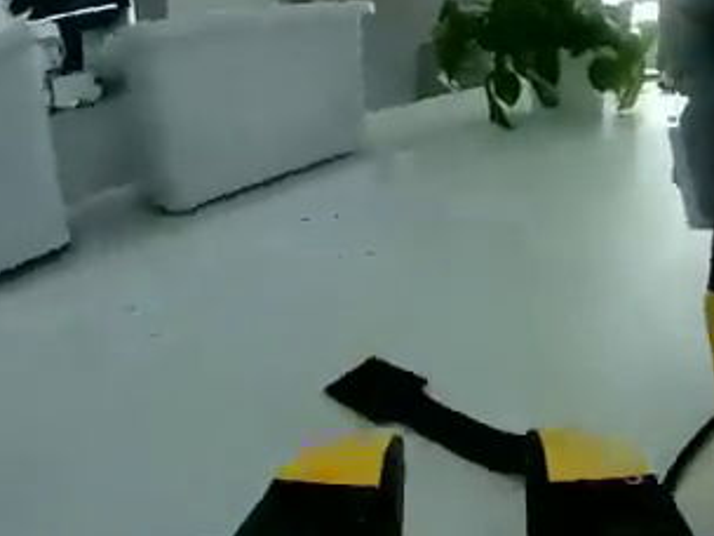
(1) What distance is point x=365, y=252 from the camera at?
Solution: 16.1 in
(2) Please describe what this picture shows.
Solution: The picture shows a white tabletop with a black tool held near black and yellow gripper fingers, with pale bins and a leafy green plant in the background.
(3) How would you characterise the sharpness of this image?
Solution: The image is rather soft and blurry, with little fine detail.
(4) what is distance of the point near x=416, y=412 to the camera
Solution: 8.8 in
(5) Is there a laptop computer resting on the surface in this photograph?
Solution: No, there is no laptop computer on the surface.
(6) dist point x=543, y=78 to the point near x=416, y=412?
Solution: 28.5 in
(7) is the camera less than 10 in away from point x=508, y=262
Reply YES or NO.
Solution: NO
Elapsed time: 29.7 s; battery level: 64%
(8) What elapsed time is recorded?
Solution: 29.7 s
